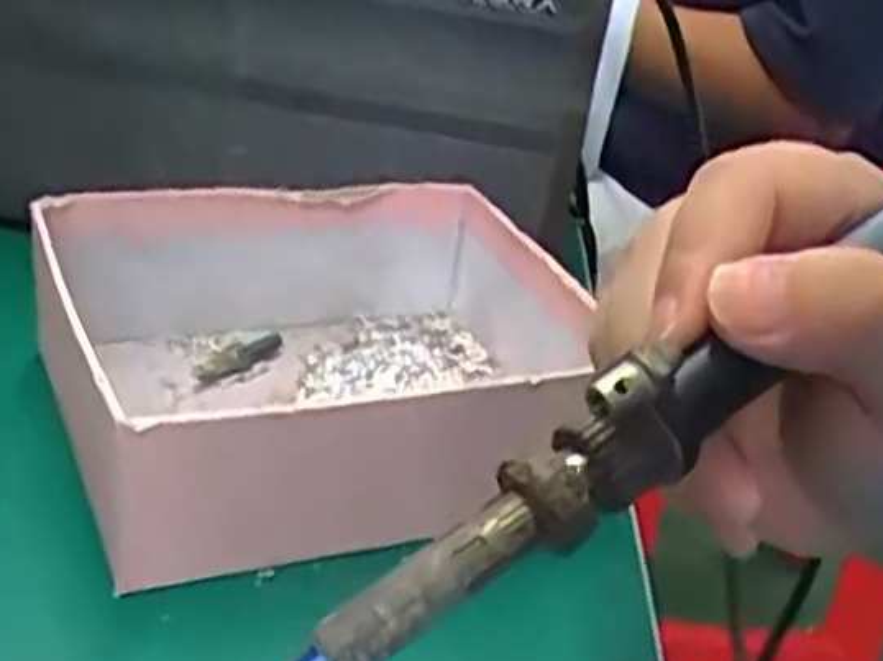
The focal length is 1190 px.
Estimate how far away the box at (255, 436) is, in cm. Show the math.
Edge pixels: (46, 372), (588, 372)
Physical size ≈ 17.3 cm
Size in the image = 588 - 46 = 542 px
Distance = focal length × physical size / size in the image = 1190 × 17.3 / 542 = 38.0 cm
